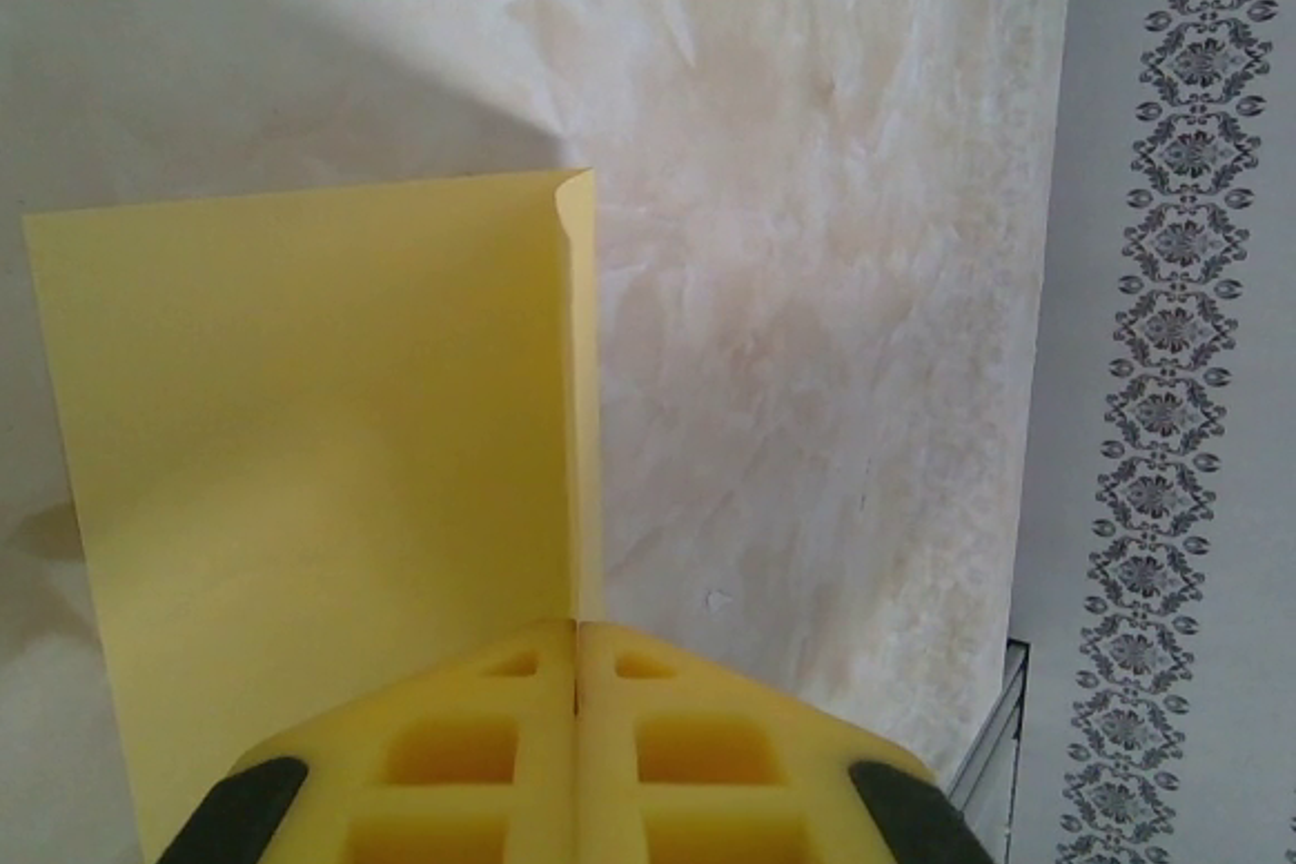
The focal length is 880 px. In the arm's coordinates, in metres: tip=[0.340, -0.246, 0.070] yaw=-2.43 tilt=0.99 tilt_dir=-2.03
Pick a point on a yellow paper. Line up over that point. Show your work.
Yellow paper: pixel (328, 395)
Going straight down, the gripper lands at: (276, 562)
Offset right in the picture ≈ 0.010 m
Offset up in the picture ≈ 0.023 m
Picture right, in the arm's axes = (cos(yaw), sin(yaw)) = (cos(-2.43), sin(-2.43)) = (-0.757, -0.653)
Picture up, in the arm's axes = (-sin(yaw), cos(yaw)) = (0.653, -0.757)
Move = offset right * picture right + offset up * picture up = 0.010 * (-0.757, -0.653) + 0.023 * (0.653, -0.757) = (0.007, -0.024) m
Target = tip + move = (0.340, -0.246) + (0.007, -0.024) = (0.347, -0.270) m
Length of the move = sqrt(0.007^2 + (-0.024)^2) = 0.025 m
Lined up already (within 0.02 m)? 0.025 >= 0.02, so no
